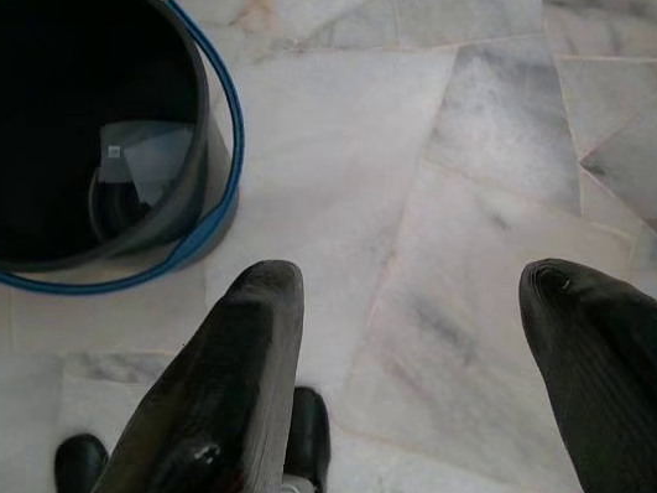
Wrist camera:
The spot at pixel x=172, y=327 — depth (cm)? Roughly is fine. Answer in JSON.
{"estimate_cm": 66}

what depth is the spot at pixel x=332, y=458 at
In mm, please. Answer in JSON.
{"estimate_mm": 635}

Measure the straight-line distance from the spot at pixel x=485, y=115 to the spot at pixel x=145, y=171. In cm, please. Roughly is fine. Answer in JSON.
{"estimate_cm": 48}

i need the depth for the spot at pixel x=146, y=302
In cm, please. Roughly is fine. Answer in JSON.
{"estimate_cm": 67}

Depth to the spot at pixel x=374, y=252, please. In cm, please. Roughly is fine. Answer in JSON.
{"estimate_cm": 68}

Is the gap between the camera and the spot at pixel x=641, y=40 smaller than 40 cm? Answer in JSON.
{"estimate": false}

